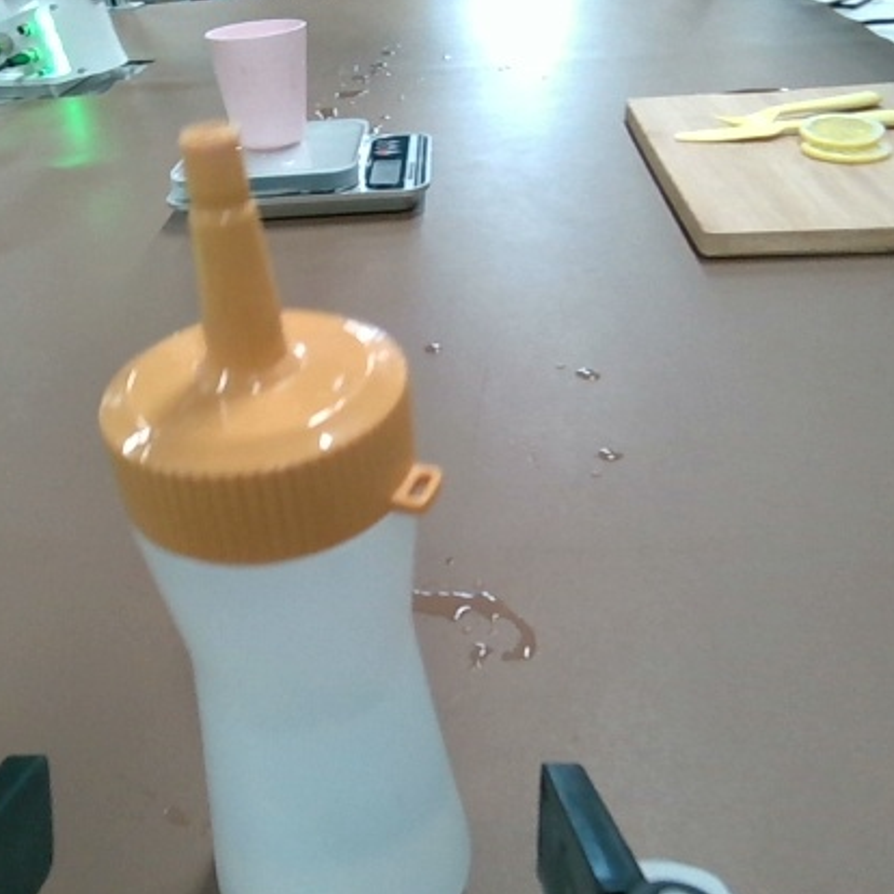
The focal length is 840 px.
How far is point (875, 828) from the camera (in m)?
0.229
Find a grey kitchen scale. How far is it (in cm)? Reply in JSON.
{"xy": [344, 169], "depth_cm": 61.7}
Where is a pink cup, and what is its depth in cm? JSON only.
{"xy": [258, 55], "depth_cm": 61.2}
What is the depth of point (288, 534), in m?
0.130
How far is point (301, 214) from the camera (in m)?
0.640
